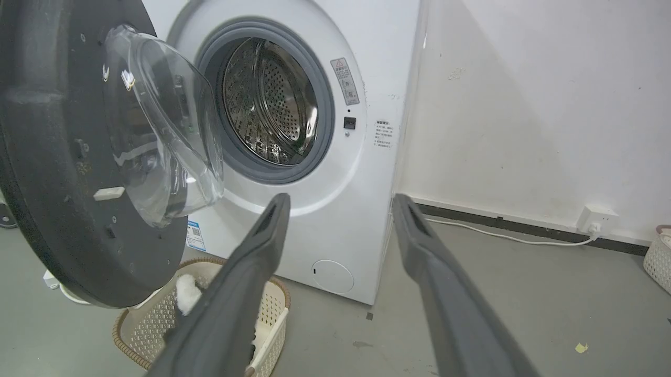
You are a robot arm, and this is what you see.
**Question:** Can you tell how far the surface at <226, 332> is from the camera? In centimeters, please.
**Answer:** 6.1

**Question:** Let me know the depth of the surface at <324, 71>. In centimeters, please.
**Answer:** 46.2

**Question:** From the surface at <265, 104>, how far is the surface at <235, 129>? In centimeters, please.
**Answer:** 21.5

